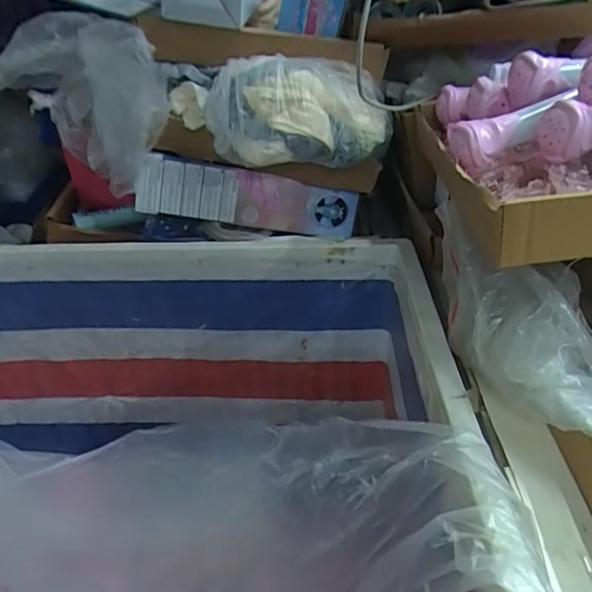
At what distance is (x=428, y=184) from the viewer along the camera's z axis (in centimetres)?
76.1

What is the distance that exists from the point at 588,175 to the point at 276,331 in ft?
1.589

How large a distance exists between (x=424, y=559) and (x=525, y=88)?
1.545 ft

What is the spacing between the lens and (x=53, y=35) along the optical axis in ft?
2.422

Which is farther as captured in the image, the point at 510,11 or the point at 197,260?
the point at 197,260

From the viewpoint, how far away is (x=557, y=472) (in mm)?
434

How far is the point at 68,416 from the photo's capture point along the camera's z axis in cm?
92.3

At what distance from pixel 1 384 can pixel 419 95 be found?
2.669 feet

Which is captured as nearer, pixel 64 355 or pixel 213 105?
pixel 213 105

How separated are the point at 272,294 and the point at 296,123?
0.247 metres

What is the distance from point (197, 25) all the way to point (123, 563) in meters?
0.705

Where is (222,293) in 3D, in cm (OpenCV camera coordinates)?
(-10.9, -0.3, 78.8)

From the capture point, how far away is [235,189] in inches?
30.87

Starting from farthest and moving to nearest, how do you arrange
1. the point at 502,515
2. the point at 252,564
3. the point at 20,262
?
1. the point at 20,262
2. the point at 252,564
3. the point at 502,515

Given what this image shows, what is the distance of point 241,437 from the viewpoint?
0.609 meters

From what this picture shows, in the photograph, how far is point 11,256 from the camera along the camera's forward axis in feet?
2.485

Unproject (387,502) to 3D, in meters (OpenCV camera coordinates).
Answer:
(0.076, 0.171, 0.436)

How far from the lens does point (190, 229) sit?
840 millimetres

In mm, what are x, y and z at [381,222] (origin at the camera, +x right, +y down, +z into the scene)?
(162, -140, 1002)

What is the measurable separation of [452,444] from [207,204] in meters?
0.518

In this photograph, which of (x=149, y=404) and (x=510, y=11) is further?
(x=149, y=404)

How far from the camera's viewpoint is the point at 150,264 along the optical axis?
2.525 ft

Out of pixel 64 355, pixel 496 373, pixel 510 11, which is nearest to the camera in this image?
pixel 496 373
